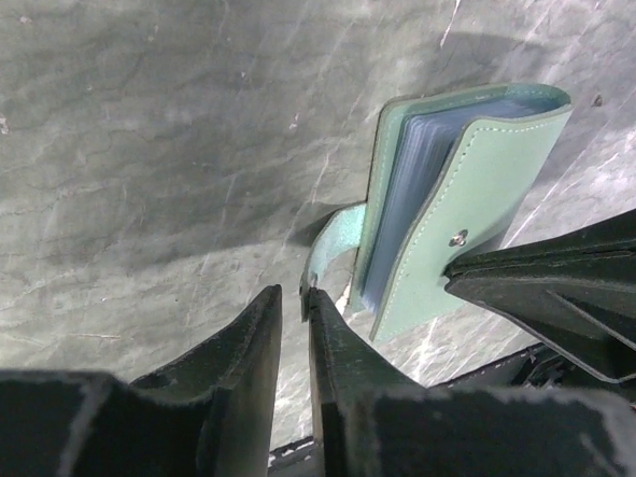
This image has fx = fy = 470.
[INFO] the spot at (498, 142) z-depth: 6 in
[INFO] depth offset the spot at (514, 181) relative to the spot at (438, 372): -7 in
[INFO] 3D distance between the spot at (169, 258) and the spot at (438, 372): 10 in
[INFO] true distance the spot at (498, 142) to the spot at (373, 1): 2 in
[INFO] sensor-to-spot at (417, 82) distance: 6 in
